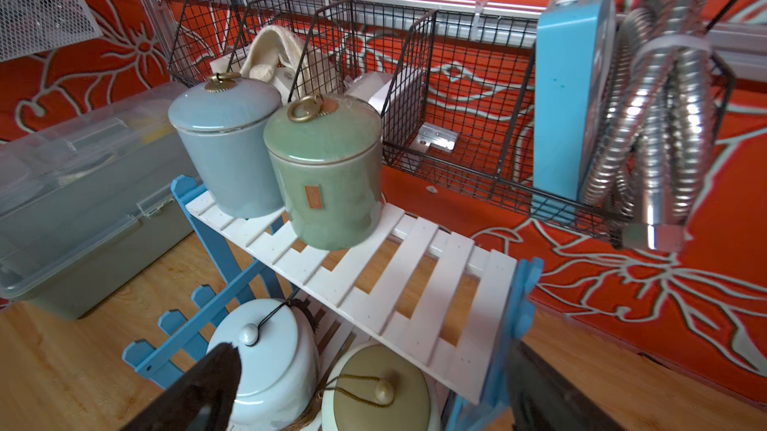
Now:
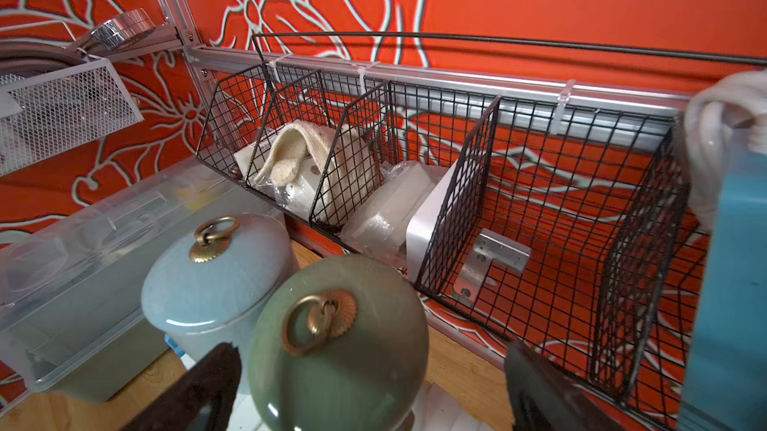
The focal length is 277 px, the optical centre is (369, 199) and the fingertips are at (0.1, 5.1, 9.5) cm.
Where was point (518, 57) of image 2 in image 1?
out of view
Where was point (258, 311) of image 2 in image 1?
[261, 127]
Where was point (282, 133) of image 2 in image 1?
[259, 36]
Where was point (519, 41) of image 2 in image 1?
out of view
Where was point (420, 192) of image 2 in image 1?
[376, 89]
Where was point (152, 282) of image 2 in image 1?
[179, 104]
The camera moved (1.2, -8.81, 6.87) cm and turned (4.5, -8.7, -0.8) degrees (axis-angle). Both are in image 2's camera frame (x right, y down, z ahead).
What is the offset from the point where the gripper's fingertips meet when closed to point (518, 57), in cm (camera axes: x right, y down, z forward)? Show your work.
Match in image 1: out of view, so can't triangulate
Depth by eye ≈ 25.3 cm
Right of the camera ≈ 13.7 cm
Down from the camera ≈ -12.1 cm
From the fingertips = (right, down, depth) - fingertips = (13.7, -12.1, 25.3) - (0.1, 5.1, 9.5) = (13.6, -17.2, 15.8) cm
Is that point where the fingertips would close? no
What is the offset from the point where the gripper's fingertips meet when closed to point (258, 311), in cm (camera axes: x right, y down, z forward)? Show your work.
Match in image 1: (261, 127)
Lens distortion: small, but non-square pixels can throw off triangulation
Depth by eye ≈ 14.2 cm
Right of the camera ≈ -5.7 cm
Down from the camera ≈ 5.4 cm
From the fingertips = (right, down, depth) - fingertips = (-5.7, 5.4, 14.2) - (0.1, 5.1, 9.5) = (-5.8, 0.3, 4.7) cm
Is that point where the fingertips would close? no
